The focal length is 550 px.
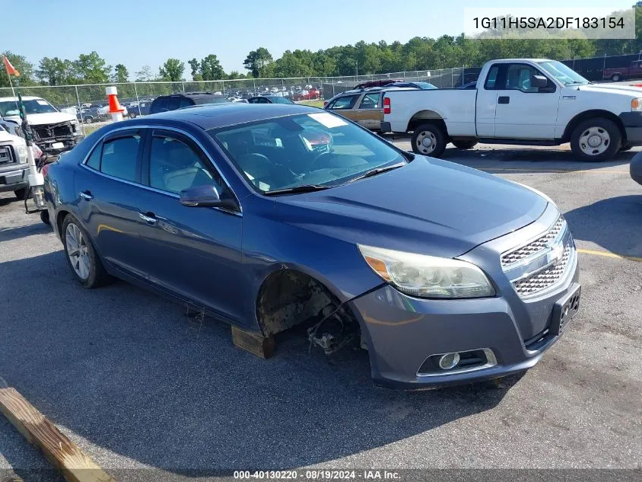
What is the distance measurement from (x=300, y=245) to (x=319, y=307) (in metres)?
0.67

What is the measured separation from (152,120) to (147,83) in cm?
2746

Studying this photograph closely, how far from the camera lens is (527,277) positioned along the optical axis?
2.95m

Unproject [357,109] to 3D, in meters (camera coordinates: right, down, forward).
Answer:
(1.04, -3.78, 15.85)

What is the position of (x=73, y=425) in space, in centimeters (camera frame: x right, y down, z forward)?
(-147, 109, 327)

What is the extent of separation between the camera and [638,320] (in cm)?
394

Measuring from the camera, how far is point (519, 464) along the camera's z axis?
2655 mm

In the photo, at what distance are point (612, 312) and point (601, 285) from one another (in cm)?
54

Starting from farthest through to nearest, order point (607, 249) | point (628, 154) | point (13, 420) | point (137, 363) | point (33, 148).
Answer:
point (628, 154), point (33, 148), point (607, 249), point (137, 363), point (13, 420)

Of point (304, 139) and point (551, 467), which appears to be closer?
point (551, 467)

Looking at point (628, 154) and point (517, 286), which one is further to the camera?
point (628, 154)

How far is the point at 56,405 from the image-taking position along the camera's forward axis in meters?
3.50

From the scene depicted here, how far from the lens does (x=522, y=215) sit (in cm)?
325

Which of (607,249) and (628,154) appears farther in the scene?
(628,154)

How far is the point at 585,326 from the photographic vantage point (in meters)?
3.94

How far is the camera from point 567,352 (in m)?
3.60

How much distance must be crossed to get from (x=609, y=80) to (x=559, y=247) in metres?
50.5

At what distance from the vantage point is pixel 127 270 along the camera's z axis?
4.65 m

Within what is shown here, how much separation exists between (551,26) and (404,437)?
1988 cm

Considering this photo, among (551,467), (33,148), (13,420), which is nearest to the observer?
(551,467)

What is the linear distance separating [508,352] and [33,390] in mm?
3055

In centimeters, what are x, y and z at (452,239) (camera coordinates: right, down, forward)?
(70, -1, 293)

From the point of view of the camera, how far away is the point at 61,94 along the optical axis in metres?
26.2
